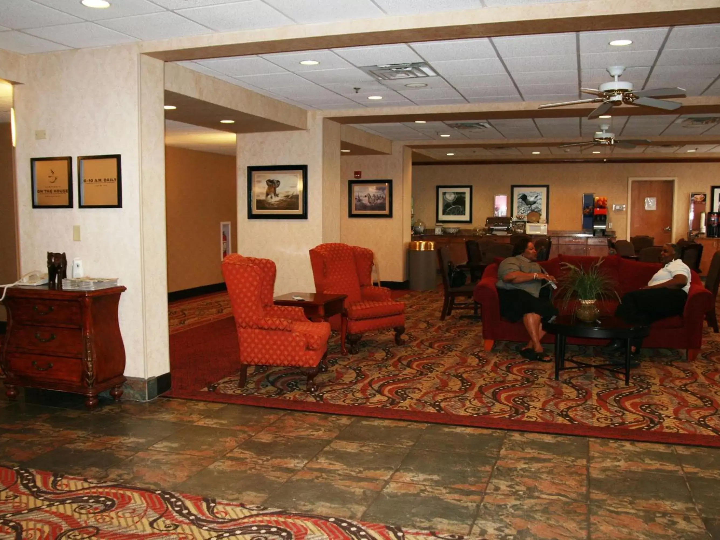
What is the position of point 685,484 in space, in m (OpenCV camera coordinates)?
(1.88, 1.24, 3.68)

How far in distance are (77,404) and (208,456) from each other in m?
1.75

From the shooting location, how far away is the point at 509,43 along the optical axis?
534 centimetres

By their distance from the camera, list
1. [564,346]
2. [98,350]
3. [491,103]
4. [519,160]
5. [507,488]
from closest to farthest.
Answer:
[507,488] → [98,350] → [564,346] → [491,103] → [519,160]

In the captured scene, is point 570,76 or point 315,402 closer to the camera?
point 315,402

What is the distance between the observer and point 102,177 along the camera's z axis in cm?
537

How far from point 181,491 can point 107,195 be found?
109 inches

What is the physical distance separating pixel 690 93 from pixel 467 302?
4885 mm

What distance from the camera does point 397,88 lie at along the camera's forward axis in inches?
285

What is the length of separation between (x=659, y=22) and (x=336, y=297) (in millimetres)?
3820

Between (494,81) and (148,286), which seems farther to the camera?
(494,81)

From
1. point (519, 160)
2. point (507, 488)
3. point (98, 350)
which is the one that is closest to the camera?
point (507, 488)

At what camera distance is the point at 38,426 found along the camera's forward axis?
475 centimetres

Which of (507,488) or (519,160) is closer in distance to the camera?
(507,488)

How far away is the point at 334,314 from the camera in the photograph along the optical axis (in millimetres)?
6870

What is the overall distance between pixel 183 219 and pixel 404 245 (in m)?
4.37

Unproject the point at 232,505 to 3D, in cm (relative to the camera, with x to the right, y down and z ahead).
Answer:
(-69, 127, 346)

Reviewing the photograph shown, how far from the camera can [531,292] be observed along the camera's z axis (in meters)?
7.04

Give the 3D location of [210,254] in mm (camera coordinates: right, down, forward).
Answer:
(-3041, -309, 13075)

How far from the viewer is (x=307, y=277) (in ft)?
29.2

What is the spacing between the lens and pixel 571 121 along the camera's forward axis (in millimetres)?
9768

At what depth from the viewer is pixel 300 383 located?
5.94m

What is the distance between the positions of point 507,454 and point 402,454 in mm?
682
